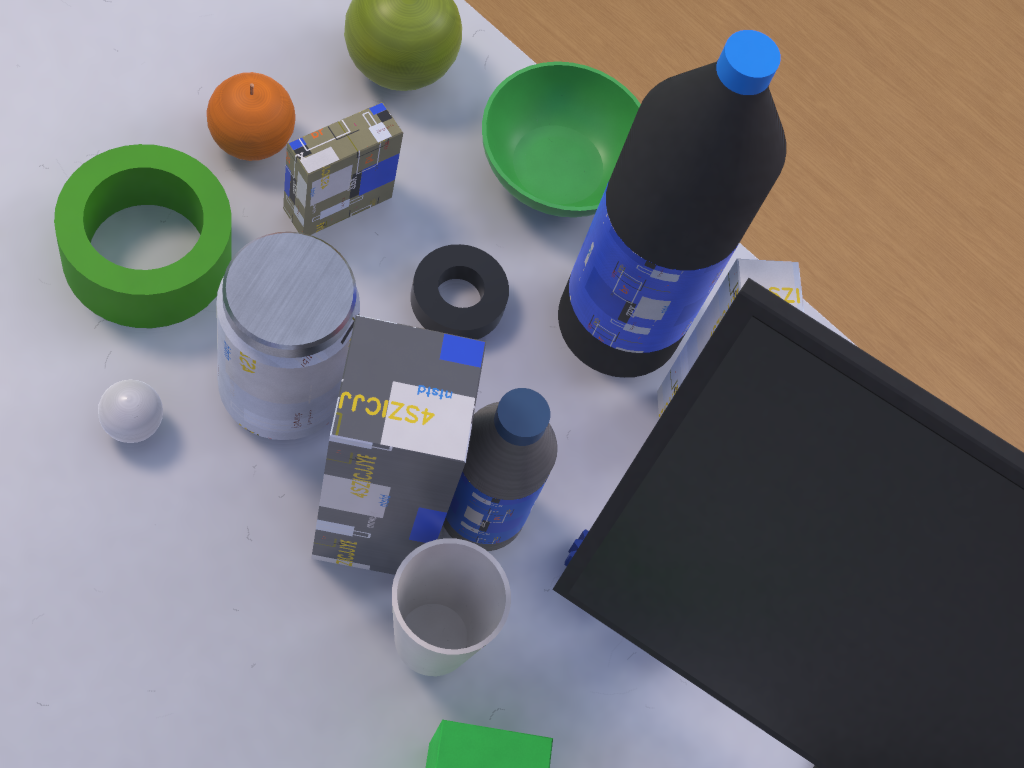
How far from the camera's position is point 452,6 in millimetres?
1109

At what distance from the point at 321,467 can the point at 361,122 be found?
0.743 feet

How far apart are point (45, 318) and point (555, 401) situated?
34.0cm

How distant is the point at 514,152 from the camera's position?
1138 mm

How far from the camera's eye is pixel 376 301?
3.532 feet

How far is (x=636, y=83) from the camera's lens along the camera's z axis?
7.312 feet

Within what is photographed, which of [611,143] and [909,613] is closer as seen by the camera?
[909,613]

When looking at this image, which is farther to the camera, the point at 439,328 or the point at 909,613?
the point at 439,328

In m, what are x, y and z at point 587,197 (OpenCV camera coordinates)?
(0.054, -0.133, 1.132)

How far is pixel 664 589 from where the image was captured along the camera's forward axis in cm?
83.5

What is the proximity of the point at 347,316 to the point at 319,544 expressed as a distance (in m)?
0.148

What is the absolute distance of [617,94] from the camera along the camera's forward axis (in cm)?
113.5

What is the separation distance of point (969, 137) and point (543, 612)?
1516 mm

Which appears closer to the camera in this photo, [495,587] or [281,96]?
[495,587]

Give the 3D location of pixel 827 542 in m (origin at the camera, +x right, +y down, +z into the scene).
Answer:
(0.139, 0.070, 0.696)

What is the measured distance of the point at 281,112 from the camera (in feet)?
3.511

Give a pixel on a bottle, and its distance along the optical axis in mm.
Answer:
(503, 470), 905 mm

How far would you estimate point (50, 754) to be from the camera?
92.1 centimetres
